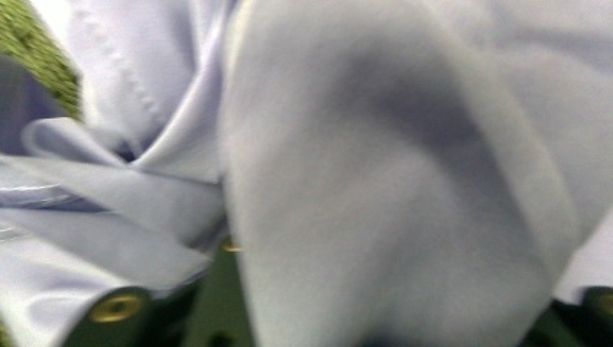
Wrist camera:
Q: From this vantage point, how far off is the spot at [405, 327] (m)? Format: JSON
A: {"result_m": 0.060}
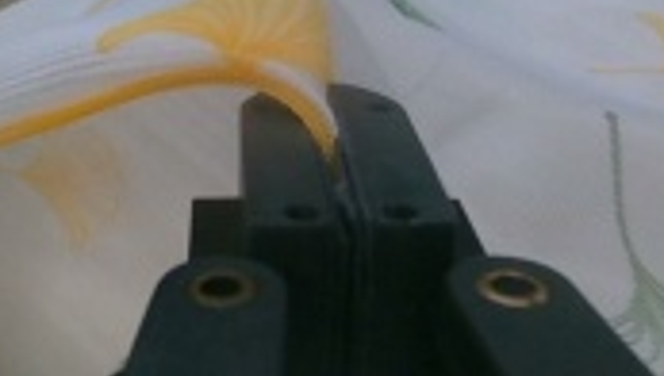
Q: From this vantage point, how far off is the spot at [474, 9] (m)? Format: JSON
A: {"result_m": 0.308}
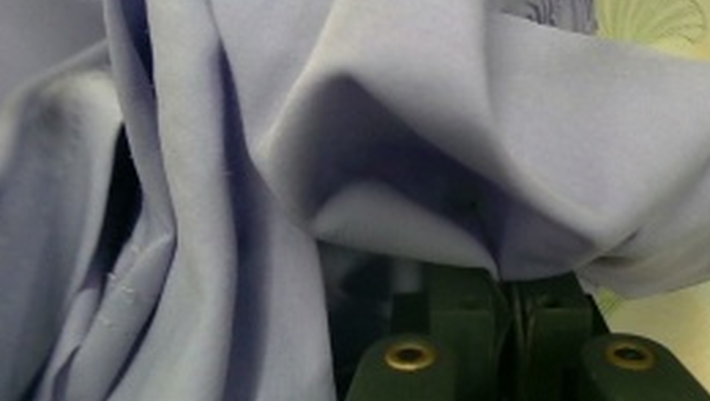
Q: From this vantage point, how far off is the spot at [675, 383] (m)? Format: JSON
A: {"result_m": 0.061}
